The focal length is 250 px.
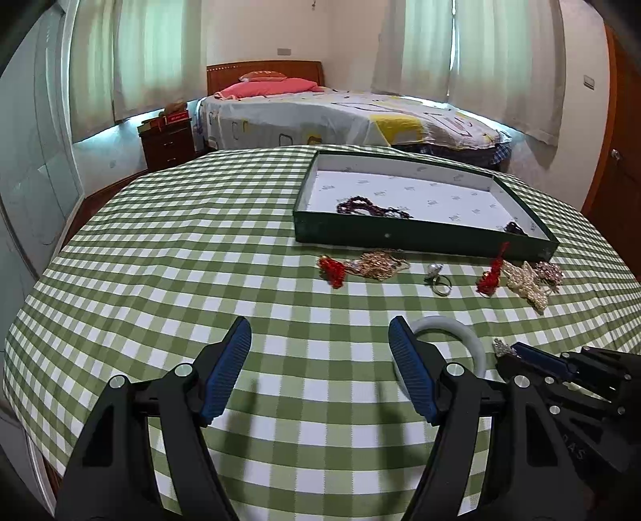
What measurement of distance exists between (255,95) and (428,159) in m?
1.76

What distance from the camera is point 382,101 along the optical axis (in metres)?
1.11

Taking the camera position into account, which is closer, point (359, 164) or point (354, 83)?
point (359, 164)

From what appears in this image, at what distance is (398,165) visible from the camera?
0.38 meters

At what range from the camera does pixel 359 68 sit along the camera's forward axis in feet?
6.43

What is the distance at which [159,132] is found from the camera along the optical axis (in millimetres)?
1477

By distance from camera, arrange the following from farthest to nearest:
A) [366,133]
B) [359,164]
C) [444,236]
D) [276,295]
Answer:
[366,133]
[359,164]
[444,236]
[276,295]

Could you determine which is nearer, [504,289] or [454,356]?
[454,356]

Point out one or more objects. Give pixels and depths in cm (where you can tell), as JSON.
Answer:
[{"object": "bangle", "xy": [461, 329]}, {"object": "wooden nightstand", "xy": [166, 140], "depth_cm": 156.3}, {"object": "bed", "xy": [345, 116], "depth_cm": 60.8}, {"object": "wooden door", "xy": [619, 140]}]

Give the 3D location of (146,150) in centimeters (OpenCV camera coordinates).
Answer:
(-141.6, -87.5, 149.0)

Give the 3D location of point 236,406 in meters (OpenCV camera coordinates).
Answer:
(-0.050, 0.088, 0.122)

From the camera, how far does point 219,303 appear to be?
183 mm

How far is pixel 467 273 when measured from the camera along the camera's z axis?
0.21 metres

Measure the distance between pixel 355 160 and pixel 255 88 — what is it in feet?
6.25

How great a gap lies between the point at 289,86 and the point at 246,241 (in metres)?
2.17

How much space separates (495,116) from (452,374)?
188.4 centimetres

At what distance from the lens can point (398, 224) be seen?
215mm

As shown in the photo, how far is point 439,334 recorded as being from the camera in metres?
0.16
